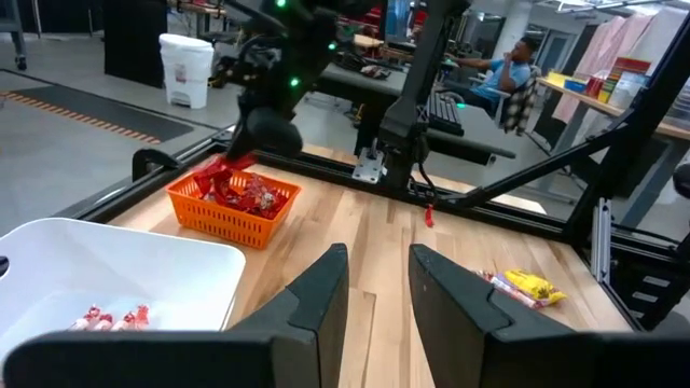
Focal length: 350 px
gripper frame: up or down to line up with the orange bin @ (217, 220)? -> down
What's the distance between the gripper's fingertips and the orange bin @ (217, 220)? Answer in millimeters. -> 386
